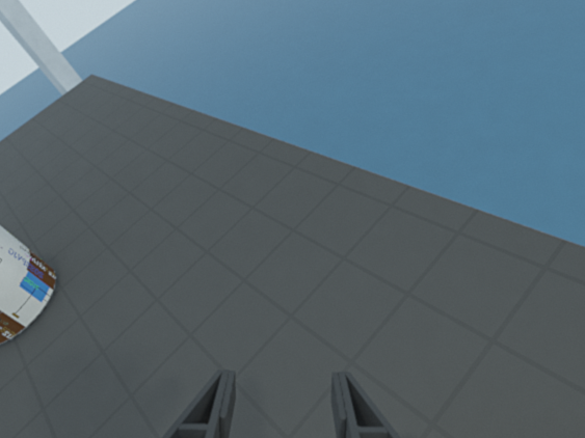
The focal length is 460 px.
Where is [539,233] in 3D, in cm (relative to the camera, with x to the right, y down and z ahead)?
(12.5, 0.7, 23.3)

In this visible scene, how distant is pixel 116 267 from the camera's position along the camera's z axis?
347mm

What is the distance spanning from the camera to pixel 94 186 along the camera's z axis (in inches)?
17.69

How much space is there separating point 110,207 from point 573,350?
0.362 metres

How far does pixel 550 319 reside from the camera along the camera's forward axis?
204 millimetres

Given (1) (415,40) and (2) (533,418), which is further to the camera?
(1) (415,40)

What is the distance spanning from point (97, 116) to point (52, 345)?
34.6cm

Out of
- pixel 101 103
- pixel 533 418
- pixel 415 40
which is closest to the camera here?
pixel 533 418

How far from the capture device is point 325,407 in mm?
215

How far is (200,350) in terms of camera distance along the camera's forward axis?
26.4 cm

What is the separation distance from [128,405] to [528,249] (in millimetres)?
230

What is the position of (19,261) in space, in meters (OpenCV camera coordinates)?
(-0.199, 0.031, 0.328)

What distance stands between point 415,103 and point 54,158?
1297 mm

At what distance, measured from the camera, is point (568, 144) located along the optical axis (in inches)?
47.58

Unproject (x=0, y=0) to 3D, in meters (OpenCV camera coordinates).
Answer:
(-1.027, -0.768, 1.572)

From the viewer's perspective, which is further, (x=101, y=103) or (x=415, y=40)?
(x=415, y=40)

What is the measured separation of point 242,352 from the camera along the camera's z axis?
25.2 centimetres

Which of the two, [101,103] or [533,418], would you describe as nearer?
[533,418]

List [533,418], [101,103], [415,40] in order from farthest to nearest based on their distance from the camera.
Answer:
[415,40] > [101,103] > [533,418]

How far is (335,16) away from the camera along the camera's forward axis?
2302 millimetres

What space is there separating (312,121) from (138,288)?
1.488m

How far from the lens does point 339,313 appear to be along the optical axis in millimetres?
246

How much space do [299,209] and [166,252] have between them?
0.105 metres
